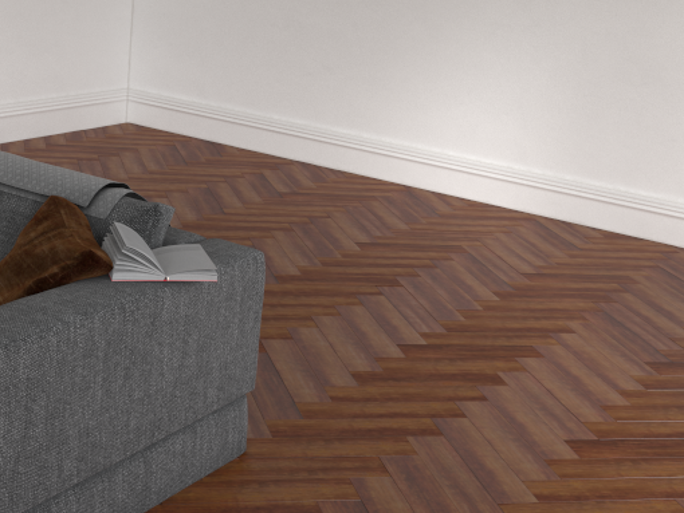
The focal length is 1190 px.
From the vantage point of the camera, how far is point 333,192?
699 cm

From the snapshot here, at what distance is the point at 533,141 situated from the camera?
22.8 ft

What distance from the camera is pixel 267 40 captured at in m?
7.67

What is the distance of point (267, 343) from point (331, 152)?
3216mm

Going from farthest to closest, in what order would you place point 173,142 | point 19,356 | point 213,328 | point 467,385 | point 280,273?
point 173,142 → point 280,273 → point 467,385 → point 213,328 → point 19,356

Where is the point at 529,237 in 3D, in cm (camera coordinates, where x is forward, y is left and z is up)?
(647, -100, 10)

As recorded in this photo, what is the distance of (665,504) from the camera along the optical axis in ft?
11.9

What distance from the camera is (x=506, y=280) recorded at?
5666 mm

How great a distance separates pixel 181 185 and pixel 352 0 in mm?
1624

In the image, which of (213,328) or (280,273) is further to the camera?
(280,273)

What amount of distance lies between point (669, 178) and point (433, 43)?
1.58 metres

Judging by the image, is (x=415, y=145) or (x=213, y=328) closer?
(x=213, y=328)

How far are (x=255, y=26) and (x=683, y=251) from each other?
3039mm

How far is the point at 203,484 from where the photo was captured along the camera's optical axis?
340cm

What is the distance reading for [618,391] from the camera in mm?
4467

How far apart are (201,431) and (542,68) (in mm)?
4082

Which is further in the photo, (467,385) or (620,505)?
(467,385)

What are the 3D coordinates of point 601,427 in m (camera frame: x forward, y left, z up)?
(4.13, -0.88, -0.59)

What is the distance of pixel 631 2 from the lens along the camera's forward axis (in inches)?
256

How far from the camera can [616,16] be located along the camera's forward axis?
6563mm

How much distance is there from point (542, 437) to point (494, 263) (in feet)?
6.61

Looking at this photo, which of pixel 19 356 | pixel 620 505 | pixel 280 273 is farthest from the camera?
pixel 280 273

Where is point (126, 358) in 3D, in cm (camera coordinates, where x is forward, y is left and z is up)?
(297, 54, -26)
